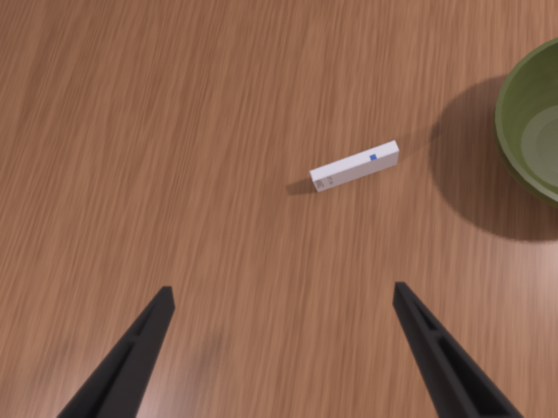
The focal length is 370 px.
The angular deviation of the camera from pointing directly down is 20°.
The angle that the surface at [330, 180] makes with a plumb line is 0°.
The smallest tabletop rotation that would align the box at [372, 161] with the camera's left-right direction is 16°.
